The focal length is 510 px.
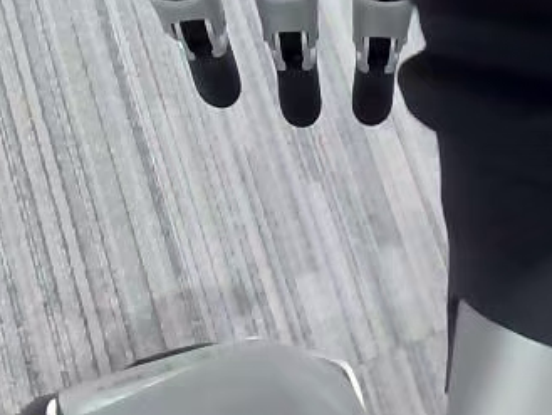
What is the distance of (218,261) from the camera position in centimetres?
48.8

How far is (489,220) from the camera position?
0.208 feet

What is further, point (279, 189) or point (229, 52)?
point (279, 189)

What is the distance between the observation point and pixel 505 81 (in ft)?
0.169

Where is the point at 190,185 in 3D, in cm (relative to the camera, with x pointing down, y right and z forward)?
(-2.1, -7.5, 49.8)

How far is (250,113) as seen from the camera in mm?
524

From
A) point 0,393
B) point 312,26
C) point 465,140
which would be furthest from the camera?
point 0,393

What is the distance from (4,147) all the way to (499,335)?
483 millimetres

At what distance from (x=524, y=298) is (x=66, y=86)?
496 millimetres

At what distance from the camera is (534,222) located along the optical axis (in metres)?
0.060

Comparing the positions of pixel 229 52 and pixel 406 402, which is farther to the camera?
pixel 406 402

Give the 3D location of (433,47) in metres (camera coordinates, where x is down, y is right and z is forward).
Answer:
(-0.019, 0.019, 0.058)

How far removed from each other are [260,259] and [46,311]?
0.170 metres

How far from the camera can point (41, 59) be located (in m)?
0.500

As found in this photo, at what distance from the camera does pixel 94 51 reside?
0.509 m

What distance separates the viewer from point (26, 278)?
461mm

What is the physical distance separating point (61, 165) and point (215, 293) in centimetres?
16.8

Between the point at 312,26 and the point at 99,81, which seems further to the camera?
the point at 99,81

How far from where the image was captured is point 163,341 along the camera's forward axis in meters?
0.467

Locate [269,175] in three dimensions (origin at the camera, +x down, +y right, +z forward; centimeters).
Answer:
(-3.2, -0.5, 51.3)

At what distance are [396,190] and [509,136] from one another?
49.2cm

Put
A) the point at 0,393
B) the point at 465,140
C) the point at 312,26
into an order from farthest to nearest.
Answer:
1. the point at 0,393
2. the point at 312,26
3. the point at 465,140

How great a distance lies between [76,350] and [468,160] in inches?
17.61
